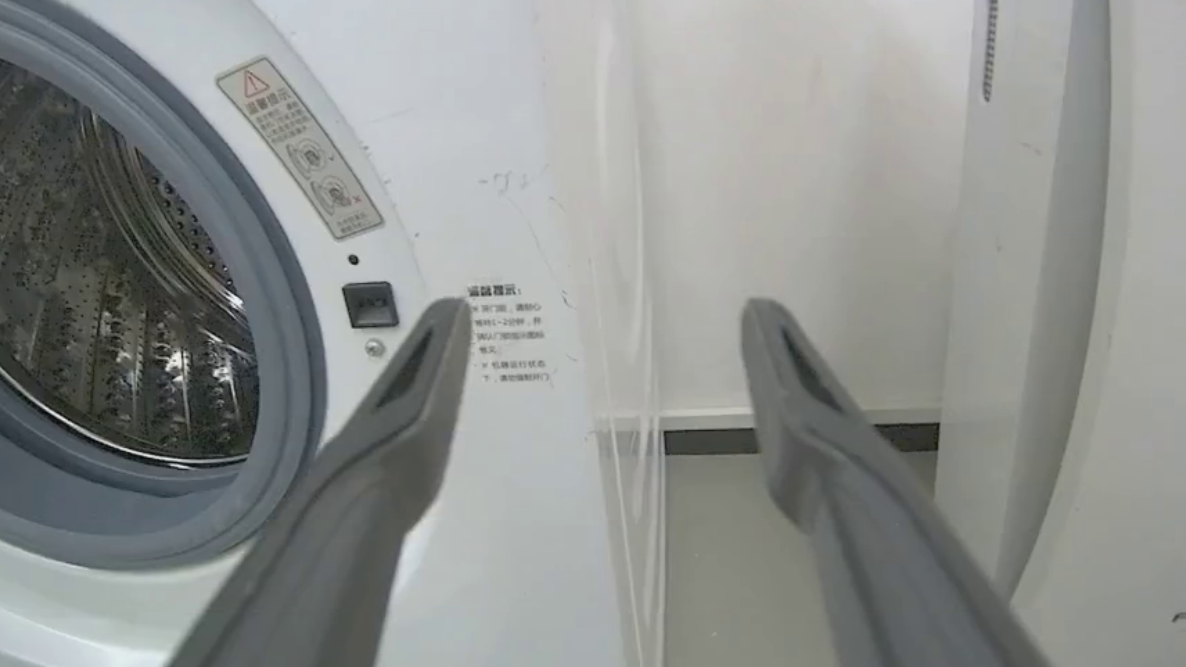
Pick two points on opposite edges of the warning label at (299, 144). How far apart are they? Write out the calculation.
Physical size ~ 8.2 cm
Edge pixels: (239, 66), (366, 231)
Size in the image = sqrt((366 - 239)**2 + (231 - 66)**2) = 208 px
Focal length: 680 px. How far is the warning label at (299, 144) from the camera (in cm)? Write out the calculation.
Depth = focal length * physical size / size in the image = 680 * 8.2 / 208 = 26.8 cm
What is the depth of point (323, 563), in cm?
6.7
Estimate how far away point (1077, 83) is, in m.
0.404
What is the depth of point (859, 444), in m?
0.083
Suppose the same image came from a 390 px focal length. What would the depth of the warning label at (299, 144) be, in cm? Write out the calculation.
Depth = focal length * physical size / size in the image = 390 * 8.2 / 208 = 15.4 cm
